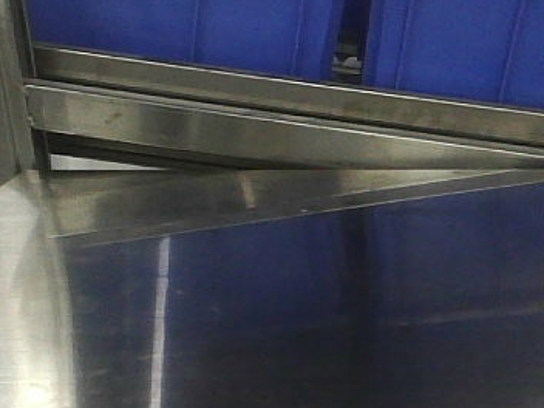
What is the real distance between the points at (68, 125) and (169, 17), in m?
0.155
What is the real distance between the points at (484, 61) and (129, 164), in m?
0.362
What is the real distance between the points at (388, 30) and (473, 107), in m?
0.109
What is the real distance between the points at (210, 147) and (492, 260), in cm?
31.6
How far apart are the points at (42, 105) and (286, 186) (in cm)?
23.0
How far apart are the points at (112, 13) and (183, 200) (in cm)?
20.5
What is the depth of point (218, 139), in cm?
68.6
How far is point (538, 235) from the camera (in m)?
0.776
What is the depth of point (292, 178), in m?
0.697
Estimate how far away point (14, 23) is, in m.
0.670
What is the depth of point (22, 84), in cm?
67.8
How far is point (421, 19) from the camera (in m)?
0.712
